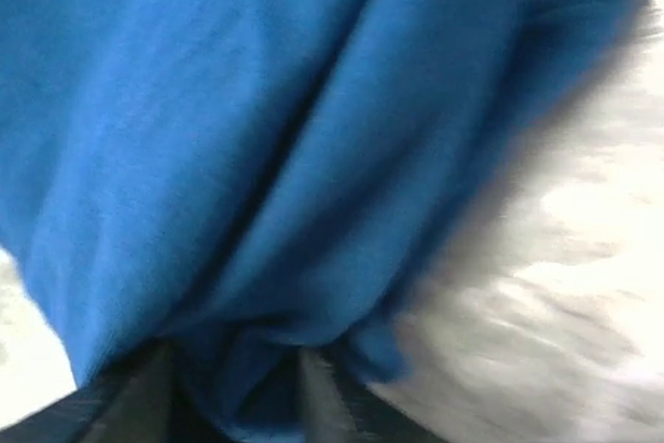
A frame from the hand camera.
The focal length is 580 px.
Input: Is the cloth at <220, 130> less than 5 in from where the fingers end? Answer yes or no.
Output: yes
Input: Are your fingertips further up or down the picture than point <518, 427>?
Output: up
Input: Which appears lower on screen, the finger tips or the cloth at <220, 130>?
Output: the finger tips
